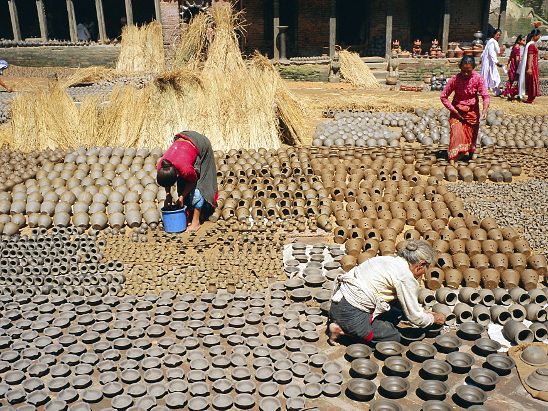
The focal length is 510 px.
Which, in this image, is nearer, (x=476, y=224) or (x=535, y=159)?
(x=476, y=224)

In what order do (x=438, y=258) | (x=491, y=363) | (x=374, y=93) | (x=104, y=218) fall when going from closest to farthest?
(x=491, y=363)
(x=438, y=258)
(x=104, y=218)
(x=374, y=93)

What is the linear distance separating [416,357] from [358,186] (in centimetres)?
380

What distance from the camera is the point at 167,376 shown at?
12.8 feet

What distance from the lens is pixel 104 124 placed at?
9.37 meters

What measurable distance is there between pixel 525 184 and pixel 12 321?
278 inches

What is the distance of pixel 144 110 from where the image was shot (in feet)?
30.9

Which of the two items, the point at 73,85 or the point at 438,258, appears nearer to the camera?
the point at 438,258

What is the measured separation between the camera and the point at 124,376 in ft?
12.8

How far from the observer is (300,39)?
21299 millimetres

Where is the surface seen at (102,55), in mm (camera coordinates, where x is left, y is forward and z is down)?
(7204, 21255, -6283)

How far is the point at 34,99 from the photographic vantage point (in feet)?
32.1

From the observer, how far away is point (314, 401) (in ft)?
12.1

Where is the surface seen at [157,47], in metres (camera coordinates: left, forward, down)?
(4.24, 18.58, -5.77)

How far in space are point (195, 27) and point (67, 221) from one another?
8.11m

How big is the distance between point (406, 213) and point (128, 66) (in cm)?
1487

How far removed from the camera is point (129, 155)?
8.54 meters

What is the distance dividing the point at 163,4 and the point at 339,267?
54.0 ft

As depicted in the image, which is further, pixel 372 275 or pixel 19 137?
pixel 19 137

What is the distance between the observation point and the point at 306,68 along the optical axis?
61.5 feet

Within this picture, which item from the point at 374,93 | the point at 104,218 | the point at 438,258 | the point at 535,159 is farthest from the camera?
the point at 374,93

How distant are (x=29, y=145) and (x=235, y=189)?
448 cm

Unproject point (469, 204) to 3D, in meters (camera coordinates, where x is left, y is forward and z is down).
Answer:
(-2.65, 7.00, -0.01)
